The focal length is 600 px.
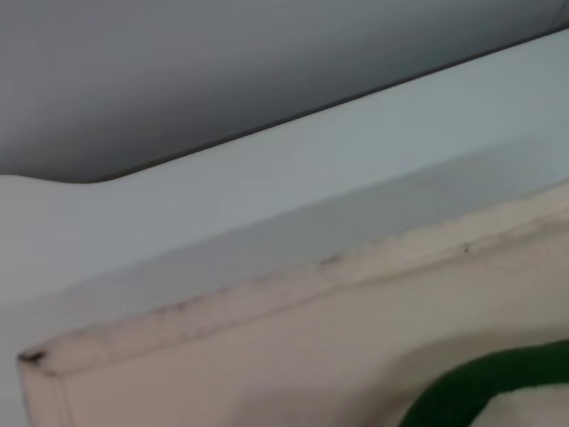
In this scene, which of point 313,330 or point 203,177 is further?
point 203,177

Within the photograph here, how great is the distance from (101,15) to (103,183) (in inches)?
3.14

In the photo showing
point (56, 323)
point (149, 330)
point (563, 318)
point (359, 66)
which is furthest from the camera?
point (359, 66)

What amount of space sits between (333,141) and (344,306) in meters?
0.127

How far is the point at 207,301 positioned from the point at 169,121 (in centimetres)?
14.8

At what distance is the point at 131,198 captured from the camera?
0.277 meters

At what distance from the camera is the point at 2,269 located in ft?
0.844

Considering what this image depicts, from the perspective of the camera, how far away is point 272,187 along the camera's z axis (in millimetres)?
287

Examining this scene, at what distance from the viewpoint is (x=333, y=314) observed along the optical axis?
19.3cm

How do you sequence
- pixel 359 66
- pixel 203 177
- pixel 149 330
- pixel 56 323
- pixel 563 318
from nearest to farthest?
pixel 149 330 → pixel 563 318 → pixel 56 323 → pixel 203 177 → pixel 359 66

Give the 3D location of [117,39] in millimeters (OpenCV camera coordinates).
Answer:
(-68, -71, 244)

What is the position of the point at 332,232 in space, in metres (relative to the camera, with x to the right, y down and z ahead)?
(0.022, 0.009, 0.278)

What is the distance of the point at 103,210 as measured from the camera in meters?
0.274

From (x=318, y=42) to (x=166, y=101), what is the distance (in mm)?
80

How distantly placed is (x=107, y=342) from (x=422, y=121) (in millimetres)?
199

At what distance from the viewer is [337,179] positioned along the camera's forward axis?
0.957 ft

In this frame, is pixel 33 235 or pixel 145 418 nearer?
pixel 145 418

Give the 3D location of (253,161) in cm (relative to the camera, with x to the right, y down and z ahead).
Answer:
(-1.5, -2.5, 29.2)

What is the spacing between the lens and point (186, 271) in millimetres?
264

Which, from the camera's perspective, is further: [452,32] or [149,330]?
[452,32]

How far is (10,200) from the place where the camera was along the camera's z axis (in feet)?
0.889

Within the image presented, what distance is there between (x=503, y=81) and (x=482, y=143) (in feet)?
0.141

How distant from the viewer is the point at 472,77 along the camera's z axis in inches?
12.83
